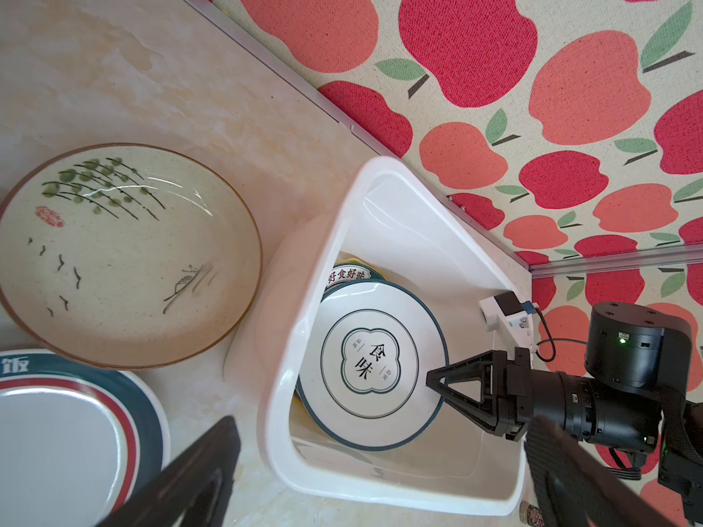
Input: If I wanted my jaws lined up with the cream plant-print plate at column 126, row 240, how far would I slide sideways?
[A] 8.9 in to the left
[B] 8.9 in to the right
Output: A
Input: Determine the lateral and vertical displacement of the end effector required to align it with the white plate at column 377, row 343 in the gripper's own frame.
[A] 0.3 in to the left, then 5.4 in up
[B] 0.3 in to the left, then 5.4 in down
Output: B
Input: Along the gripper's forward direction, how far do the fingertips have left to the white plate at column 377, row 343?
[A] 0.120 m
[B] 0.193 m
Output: B
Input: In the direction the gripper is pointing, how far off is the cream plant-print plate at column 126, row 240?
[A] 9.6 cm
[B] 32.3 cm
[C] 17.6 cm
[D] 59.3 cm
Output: C
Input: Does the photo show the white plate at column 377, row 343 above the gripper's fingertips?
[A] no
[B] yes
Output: B
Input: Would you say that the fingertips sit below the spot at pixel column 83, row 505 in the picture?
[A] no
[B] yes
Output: A
